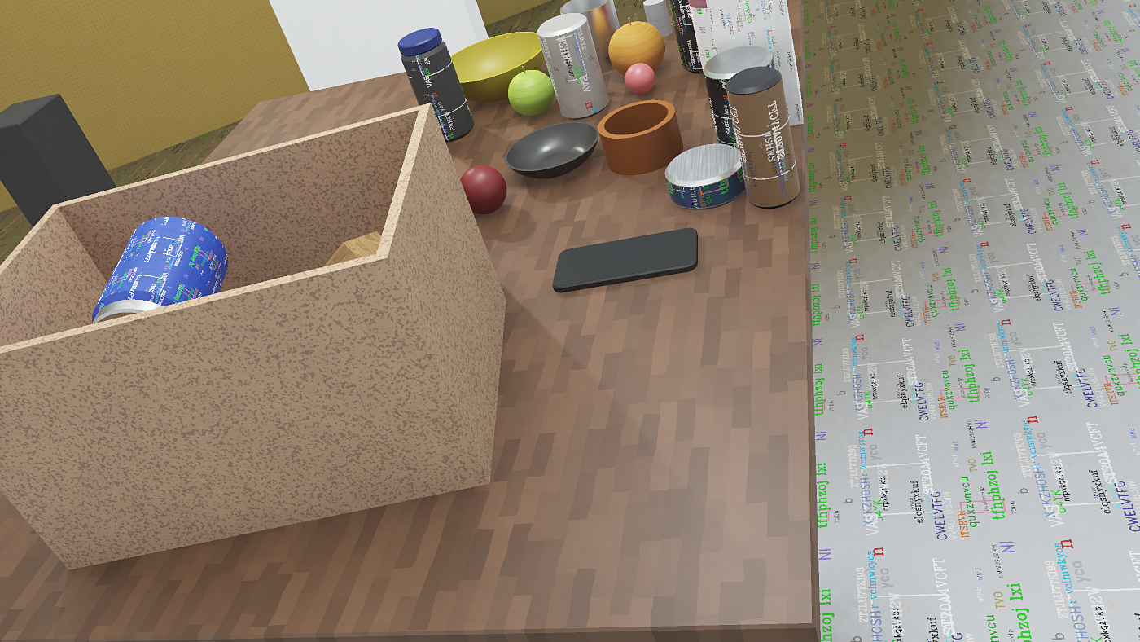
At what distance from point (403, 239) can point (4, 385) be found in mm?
317

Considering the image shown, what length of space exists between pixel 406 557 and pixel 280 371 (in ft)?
0.557

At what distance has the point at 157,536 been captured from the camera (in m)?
0.826

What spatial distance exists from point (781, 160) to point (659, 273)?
6.45 inches

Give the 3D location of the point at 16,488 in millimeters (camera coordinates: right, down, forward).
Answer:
(-443, 134, 794)

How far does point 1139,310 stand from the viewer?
1.887 metres

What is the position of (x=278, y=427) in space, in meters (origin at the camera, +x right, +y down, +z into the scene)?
(-0.223, 0.081, 0.756)

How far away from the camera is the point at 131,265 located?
0.793 m

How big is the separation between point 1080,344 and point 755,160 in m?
1.196

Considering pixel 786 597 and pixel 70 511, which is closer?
pixel 786 597

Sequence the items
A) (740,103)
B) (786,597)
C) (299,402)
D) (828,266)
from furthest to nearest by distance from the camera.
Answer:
(828,266) > (740,103) > (299,402) > (786,597)

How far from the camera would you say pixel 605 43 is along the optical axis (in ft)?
4.565

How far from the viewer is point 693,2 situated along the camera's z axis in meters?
1.202

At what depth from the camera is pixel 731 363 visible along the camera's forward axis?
82.8cm

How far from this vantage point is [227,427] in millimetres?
756

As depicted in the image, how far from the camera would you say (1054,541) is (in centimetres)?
153.9

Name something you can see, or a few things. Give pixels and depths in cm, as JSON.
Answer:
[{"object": "cylinder", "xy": [658, 15], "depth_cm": 144.2}]

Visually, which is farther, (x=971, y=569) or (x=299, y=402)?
(x=971, y=569)
